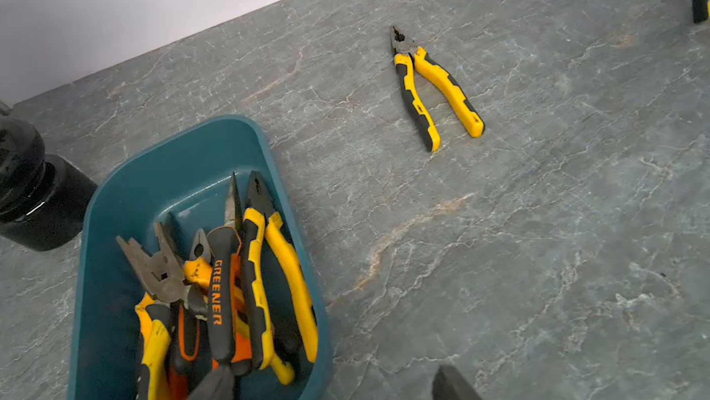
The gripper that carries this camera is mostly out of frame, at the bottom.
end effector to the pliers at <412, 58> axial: 32.4 cm
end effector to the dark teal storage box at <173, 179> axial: 24.3 cm
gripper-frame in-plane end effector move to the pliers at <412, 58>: 9.4 cm right, 4.6 cm up
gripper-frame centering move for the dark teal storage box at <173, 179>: 15.2 cm left, 5.1 cm down
